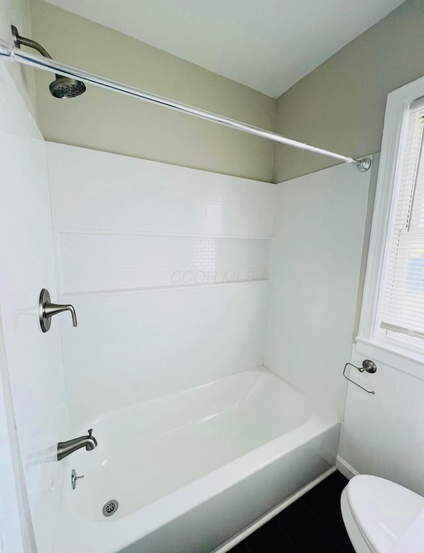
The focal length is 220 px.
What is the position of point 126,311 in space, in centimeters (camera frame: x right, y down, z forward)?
(-56, 23, 146)

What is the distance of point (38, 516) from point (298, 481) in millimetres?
1309

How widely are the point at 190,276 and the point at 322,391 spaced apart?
124 centimetres

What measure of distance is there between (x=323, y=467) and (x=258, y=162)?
86.9 inches

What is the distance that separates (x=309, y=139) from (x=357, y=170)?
0.49 metres

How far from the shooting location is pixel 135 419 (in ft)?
5.09

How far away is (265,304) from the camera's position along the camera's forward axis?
1987 millimetres

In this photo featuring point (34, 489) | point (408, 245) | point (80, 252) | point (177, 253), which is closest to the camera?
point (34, 489)

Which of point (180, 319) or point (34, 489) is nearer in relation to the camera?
point (34, 489)

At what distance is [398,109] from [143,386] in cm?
217

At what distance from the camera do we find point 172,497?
960mm

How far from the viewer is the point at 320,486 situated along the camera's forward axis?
4.59ft

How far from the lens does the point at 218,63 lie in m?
1.49

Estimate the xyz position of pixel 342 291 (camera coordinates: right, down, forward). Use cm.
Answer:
(82, 9, 141)

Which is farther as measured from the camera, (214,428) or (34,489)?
(214,428)

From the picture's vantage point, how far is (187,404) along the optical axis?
1735 mm

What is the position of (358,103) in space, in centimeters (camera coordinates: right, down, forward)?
(83, -97, 126)

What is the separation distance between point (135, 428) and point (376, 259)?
1845mm

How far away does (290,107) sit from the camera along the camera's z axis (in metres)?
1.70

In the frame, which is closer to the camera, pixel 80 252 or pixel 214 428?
pixel 80 252

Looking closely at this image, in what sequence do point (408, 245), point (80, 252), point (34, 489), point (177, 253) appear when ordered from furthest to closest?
point (177, 253) > point (80, 252) > point (408, 245) > point (34, 489)

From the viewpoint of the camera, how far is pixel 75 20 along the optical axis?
1179 mm

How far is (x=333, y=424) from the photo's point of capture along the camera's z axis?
142cm
